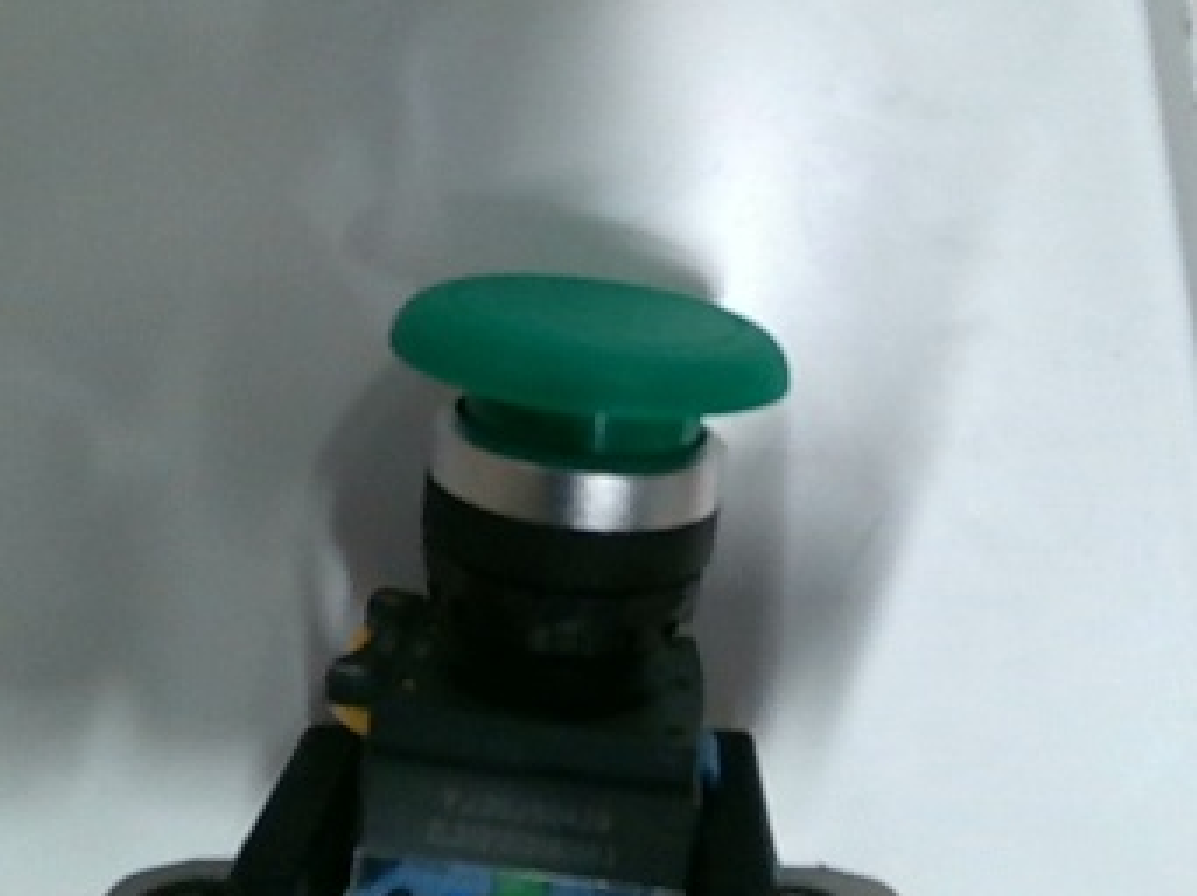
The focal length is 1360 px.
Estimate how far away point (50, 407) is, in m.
0.171
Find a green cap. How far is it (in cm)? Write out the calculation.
Pixel: (582, 369)
Opposite edges: (409, 361), (786, 385)
Apparent size = √((786 - 409)² + (385 - 361)²) = 378 px
Real size ≈ 3.6 cm
Depth = focal length · real size / apparent size = 1360 · 3.6 / 378 = 13.0 cm
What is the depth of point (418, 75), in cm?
16.6
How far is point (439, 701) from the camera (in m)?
0.126
